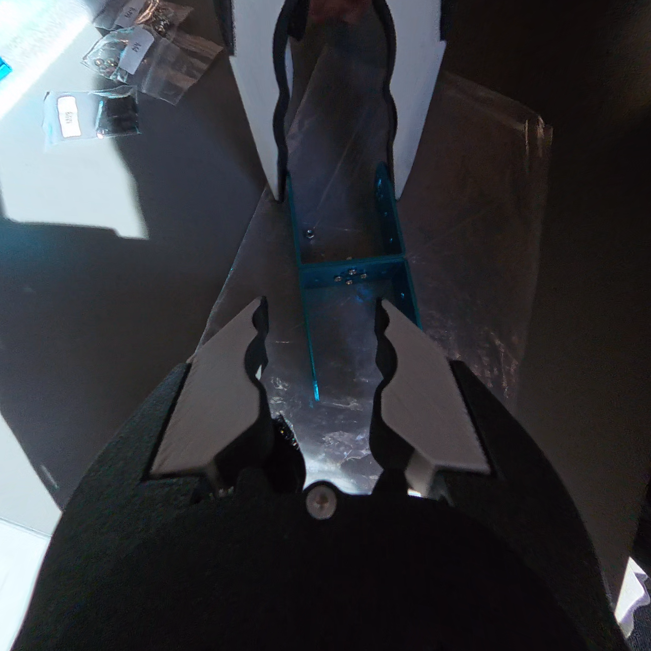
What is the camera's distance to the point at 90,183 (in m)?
0.17

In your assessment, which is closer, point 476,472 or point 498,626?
point 498,626

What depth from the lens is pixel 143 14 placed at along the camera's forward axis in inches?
7.78

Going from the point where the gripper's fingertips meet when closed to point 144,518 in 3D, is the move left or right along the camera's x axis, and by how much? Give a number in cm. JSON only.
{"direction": "left", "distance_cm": 3.5}

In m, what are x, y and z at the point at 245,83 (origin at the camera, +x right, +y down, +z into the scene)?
(-0.037, -0.114, 0.128)

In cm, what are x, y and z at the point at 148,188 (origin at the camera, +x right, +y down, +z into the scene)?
(-11.0, -8.5, 17.0)

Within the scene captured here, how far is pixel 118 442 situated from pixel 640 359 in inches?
10.04

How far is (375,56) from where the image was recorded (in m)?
0.20

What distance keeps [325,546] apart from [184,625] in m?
0.02

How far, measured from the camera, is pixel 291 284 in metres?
0.16

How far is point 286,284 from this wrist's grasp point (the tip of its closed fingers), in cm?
2.6

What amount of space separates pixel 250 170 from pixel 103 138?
97 millimetres

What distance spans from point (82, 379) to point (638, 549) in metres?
0.34

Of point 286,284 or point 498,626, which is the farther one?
point 286,284

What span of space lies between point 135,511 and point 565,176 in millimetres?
275

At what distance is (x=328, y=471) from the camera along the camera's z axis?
0.14 meters

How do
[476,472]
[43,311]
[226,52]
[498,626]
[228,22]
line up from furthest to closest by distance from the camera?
[226,52] → [43,311] → [228,22] → [476,472] → [498,626]

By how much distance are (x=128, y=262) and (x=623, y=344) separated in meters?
0.30

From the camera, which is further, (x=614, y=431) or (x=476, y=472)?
(x=614, y=431)

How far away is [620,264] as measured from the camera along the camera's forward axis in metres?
0.17

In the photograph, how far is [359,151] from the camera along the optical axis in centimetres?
18.1

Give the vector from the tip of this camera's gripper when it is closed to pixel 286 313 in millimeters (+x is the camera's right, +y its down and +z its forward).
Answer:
(-22, 7, 4)

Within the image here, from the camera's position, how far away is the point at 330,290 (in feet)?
0.52

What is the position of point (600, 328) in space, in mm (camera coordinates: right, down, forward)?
(166, 2, 164)

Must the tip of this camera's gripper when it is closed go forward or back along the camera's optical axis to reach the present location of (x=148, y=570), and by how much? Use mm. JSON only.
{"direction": "back", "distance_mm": 110}

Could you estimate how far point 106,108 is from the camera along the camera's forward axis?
0.591ft

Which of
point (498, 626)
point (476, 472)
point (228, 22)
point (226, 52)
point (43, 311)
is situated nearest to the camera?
point (498, 626)
